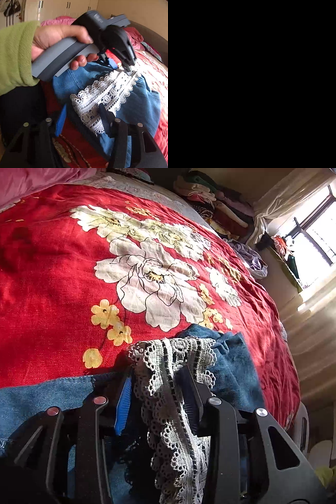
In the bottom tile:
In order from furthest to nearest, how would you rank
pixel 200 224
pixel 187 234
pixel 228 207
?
1. pixel 228 207
2. pixel 200 224
3. pixel 187 234

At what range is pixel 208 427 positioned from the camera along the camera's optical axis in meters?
0.066

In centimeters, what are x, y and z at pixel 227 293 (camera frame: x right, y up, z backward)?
(12.8, 9.1, -31.9)

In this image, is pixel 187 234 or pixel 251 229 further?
pixel 251 229

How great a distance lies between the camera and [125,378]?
9.5 cm

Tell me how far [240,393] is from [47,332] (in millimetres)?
187

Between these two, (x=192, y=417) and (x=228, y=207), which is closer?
(x=192, y=417)

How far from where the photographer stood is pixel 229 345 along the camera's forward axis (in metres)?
0.167

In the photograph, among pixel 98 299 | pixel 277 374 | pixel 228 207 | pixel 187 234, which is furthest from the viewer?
pixel 228 207

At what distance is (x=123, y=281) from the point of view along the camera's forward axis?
0.541ft

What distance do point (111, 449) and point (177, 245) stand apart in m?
0.329

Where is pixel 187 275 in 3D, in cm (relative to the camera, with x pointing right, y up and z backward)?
(3.3, 9.7, -24.5)

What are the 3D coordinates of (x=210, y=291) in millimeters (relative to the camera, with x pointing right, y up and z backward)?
(77, 78, -270)

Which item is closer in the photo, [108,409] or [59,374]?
[108,409]

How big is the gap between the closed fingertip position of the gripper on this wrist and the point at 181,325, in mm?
76

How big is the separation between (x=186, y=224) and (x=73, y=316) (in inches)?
20.35

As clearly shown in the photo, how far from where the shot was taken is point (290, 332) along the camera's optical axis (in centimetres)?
125.0

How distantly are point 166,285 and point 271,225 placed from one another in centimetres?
227.5

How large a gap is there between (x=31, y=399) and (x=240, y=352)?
0.202 m

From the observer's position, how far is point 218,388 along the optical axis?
0.135 meters

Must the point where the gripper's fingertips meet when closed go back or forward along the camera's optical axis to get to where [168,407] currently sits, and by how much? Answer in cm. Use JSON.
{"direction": "back", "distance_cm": 3.3}

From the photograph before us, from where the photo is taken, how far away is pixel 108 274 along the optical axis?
0.158m

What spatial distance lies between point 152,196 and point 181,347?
0.897 meters

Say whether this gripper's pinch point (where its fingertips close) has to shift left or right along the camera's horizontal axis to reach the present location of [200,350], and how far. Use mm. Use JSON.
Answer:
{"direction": "right", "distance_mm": 36}

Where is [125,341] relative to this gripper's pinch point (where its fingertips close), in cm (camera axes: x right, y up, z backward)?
(-2.8, 2.7, -0.9)

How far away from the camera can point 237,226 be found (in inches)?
53.86

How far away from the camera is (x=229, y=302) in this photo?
30.9 centimetres
